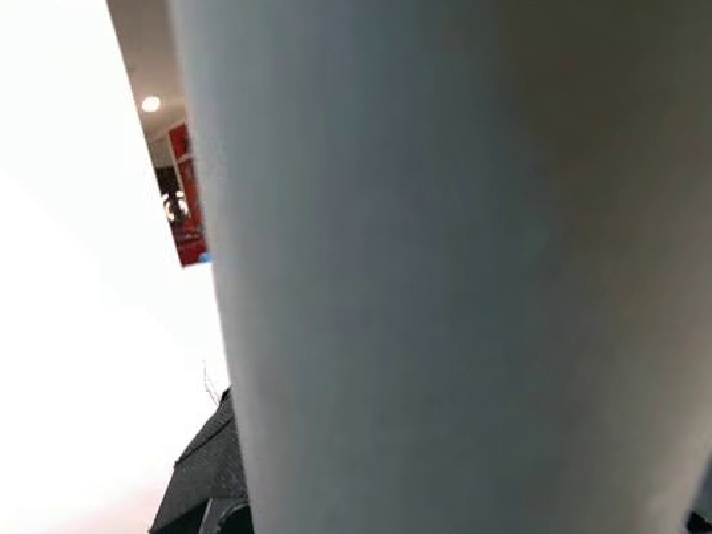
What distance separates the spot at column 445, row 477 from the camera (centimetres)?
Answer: 5 cm.
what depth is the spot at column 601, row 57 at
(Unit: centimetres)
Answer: 4 cm.
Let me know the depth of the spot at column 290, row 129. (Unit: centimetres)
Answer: 5 cm.
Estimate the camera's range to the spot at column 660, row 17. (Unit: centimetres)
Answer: 4 cm.
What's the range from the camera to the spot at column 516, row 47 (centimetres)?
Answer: 4 cm.
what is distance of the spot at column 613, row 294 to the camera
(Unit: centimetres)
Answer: 5 cm.
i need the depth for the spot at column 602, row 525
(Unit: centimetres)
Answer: 6 cm.
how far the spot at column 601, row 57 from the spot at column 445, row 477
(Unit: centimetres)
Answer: 4 cm.
